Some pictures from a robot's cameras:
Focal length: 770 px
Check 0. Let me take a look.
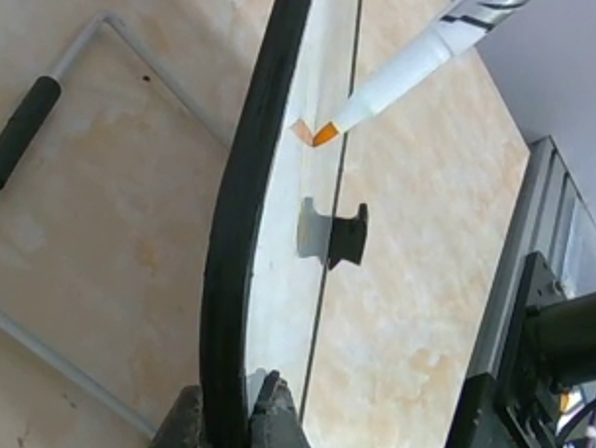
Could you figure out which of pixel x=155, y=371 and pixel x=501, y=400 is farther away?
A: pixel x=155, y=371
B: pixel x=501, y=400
B

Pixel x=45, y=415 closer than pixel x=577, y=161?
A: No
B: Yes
B

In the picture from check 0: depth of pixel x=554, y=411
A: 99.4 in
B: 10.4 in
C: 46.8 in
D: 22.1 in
D

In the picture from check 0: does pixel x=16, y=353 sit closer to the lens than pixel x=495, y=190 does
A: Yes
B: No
A

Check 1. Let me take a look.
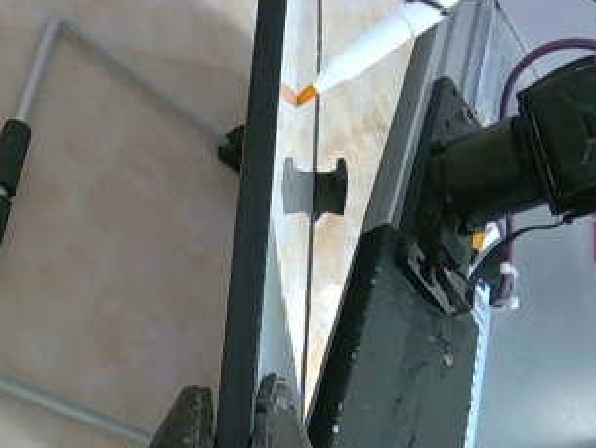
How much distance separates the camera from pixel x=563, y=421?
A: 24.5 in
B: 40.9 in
A

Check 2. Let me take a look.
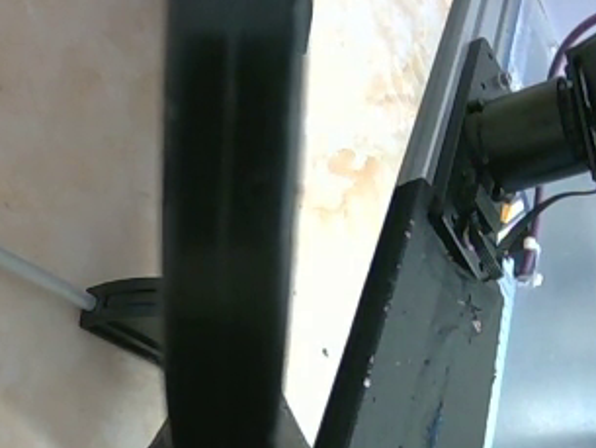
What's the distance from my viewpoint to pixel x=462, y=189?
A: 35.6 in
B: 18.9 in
B

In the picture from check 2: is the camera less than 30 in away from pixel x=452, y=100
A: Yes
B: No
A

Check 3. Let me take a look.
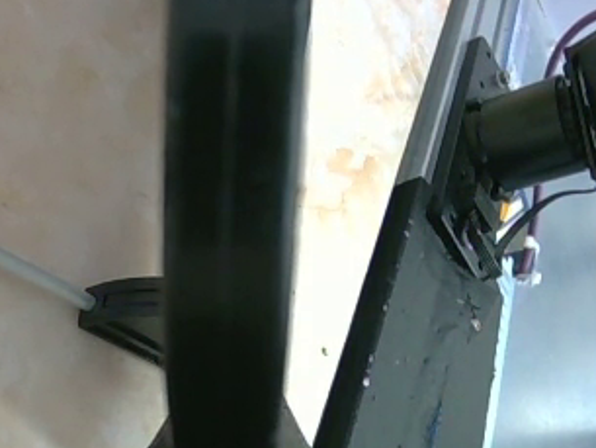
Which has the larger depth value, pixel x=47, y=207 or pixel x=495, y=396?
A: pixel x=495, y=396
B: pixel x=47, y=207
A

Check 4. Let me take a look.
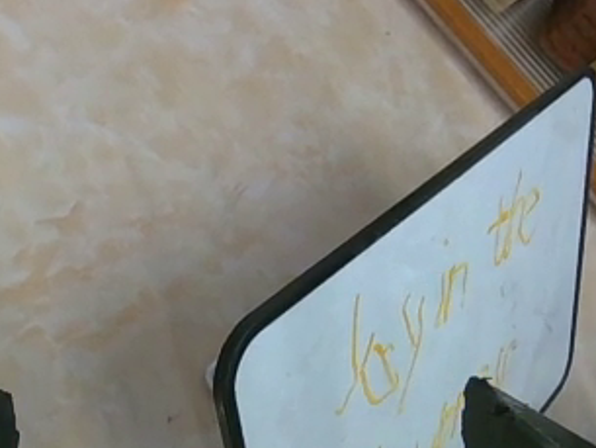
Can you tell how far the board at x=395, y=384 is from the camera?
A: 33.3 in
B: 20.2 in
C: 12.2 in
C

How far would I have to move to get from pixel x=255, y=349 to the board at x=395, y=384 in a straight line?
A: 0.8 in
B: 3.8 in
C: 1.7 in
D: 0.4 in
B

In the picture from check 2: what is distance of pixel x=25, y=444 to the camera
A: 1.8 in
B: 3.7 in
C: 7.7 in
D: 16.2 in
C

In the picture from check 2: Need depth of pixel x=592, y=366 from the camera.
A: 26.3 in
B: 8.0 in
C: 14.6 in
A

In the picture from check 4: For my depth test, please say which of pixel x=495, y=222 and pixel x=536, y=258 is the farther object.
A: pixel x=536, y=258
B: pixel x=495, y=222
A

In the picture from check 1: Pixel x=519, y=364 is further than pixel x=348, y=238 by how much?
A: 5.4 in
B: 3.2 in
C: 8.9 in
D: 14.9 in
A

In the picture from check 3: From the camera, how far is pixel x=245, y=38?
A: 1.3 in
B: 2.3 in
B

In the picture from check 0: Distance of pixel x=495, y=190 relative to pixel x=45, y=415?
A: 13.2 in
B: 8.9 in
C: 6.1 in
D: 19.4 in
D

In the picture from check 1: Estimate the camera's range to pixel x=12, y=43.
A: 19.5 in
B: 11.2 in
B

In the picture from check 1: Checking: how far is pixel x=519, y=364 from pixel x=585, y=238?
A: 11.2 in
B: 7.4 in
A

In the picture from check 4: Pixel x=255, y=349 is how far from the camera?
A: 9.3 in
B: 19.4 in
A

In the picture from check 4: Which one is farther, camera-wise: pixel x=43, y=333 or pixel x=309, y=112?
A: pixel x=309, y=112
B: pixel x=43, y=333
A

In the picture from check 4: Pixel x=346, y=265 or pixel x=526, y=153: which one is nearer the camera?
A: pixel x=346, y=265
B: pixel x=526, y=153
A

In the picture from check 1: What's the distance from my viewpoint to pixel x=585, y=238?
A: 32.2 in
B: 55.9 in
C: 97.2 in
A

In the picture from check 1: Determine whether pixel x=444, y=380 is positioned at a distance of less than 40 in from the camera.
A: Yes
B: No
A

